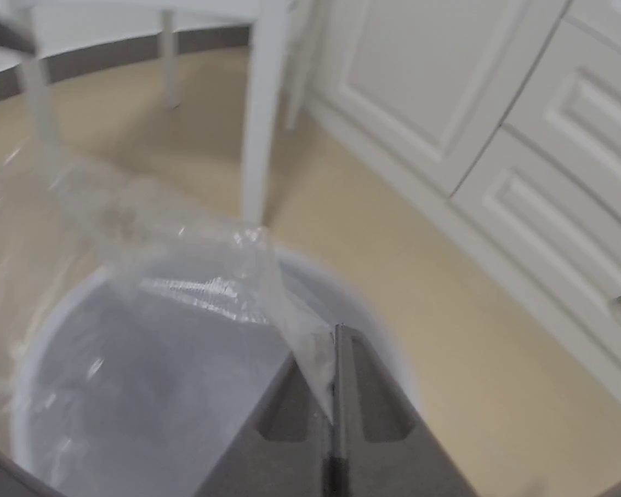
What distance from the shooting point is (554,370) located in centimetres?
42.2

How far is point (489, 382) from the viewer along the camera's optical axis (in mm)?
404

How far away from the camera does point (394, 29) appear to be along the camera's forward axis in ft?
1.344

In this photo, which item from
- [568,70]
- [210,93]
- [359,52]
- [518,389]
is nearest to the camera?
[568,70]

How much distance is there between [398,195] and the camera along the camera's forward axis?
0.612 metres

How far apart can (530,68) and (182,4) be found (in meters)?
0.446

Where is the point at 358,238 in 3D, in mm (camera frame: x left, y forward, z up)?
(-89, 526, 17)

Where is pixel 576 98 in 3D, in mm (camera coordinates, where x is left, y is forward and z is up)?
(-363, 252, 182)

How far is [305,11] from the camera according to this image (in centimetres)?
54.7

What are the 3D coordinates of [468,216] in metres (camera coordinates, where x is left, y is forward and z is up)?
(-0.304, 0.501, 0.052)

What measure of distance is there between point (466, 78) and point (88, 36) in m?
1.075

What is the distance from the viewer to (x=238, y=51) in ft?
2.999

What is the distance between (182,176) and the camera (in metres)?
0.528

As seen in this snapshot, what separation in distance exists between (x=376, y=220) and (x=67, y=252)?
55.6 centimetres

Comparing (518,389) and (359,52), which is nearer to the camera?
(518,389)

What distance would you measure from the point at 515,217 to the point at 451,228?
0.467ft

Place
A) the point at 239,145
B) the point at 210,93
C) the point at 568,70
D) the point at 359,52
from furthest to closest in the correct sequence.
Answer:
the point at 210,93 → the point at 239,145 → the point at 359,52 → the point at 568,70

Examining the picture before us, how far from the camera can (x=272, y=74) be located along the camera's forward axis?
219 mm

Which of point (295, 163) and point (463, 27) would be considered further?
point (295, 163)

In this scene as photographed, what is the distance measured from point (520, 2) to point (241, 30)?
3.327 feet

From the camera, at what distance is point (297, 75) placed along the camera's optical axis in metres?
0.547

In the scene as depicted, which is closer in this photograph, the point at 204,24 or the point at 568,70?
the point at 568,70

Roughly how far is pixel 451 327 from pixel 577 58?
452 millimetres
